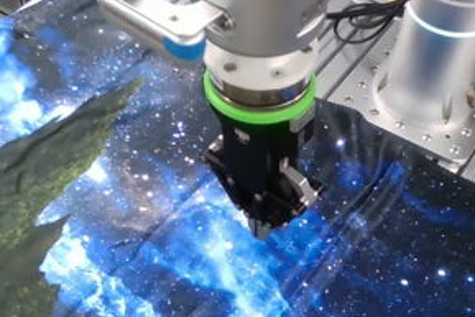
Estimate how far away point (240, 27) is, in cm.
49.9
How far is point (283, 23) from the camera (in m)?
0.499
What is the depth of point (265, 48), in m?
0.513
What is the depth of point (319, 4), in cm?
51.2
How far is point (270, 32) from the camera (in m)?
0.502
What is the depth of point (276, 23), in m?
0.497
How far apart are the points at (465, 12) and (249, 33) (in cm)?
56.9
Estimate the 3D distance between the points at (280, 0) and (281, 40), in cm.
3.1
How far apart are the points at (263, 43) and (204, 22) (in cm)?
4.4
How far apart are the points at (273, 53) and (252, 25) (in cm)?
2.8
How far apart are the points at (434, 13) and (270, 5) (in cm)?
57.1
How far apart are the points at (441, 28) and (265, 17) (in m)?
0.580
